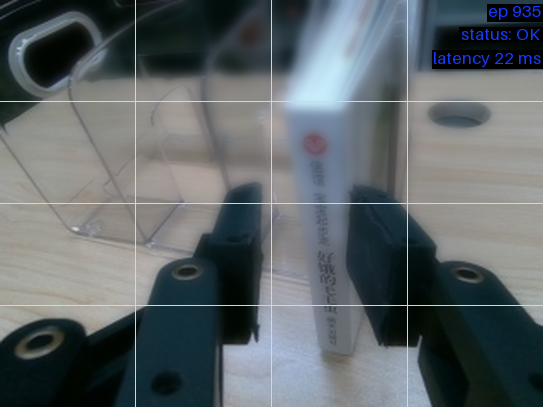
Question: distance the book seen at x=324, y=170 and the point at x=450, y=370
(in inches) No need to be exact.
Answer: It's about 2 inches.

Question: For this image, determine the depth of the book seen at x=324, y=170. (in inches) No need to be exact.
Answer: Approximately 4 inches.

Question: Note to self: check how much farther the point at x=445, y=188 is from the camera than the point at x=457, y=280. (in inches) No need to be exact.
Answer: Close to 7 inches.

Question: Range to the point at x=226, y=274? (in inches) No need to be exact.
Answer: It's about 3 inches away.

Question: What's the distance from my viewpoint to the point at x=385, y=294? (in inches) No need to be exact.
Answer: Somewhere near 3 inches.

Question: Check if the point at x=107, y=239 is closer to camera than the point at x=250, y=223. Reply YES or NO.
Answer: NO

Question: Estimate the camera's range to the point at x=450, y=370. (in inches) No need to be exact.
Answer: Around 3 inches.

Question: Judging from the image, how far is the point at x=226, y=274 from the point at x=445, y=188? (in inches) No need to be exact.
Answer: I get 9 inches.

